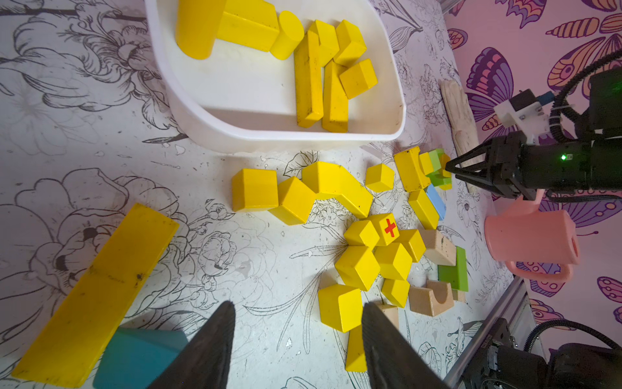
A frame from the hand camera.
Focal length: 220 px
Along the tool axis, the red-cross cube at (389, 229) sits beyond the tool tip by fourteen centimetres.
The approach depth from the fingertips to the flat yellow plank at (97, 296) is about two centimetres.
Taken left-right from the claw, the flat yellow plank at (97, 296) is located eleven centimetres left.
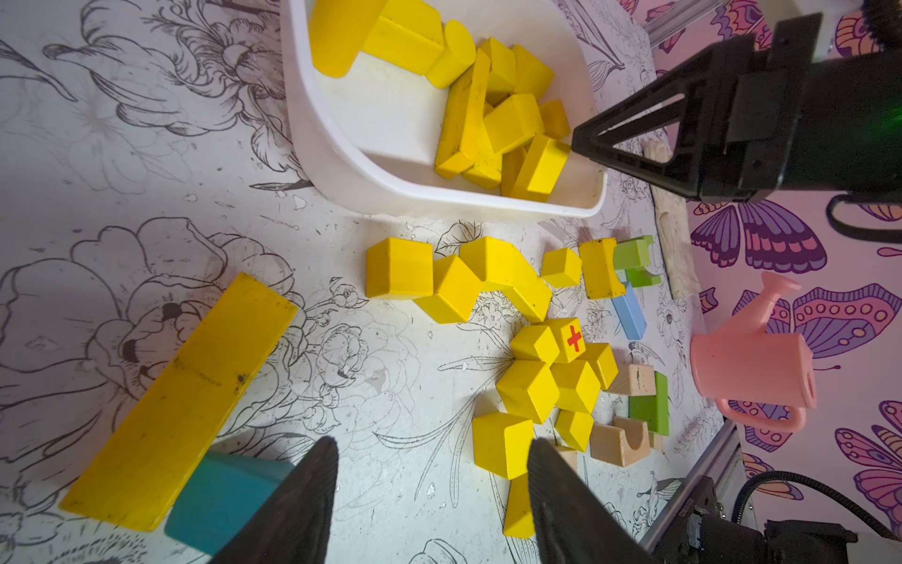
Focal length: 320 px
Along the tool axis, the long yellow plank at (181, 401) sits beyond the tool tip by three centimetres.
The approach depth from the fingertips to the red cross at (573, 339) is about fifteen centimetres.
Taken left-right from the claw, the red cross at (573, 339) is located twelve centimetres right.
